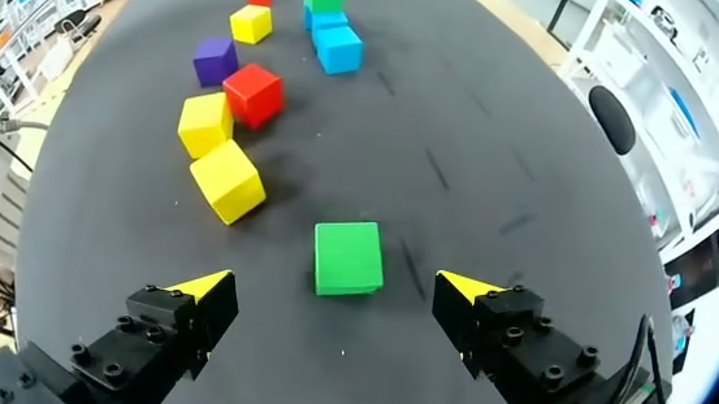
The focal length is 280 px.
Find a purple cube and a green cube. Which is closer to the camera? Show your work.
Purple cube: pixel (216, 61), depth ≈ 18.8 cm
Green cube: pixel (346, 247), depth ≈ 11.9 cm
Depths: 11.9 < 18.8
Closer to the camera: green cube
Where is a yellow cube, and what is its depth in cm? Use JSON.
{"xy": [225, 174], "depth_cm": 13.2}
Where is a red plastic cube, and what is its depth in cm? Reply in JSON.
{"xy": [254, 90], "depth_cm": 16.6}
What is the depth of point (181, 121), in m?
0.15
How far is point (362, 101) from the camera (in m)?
0.21
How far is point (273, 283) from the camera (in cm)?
13.6
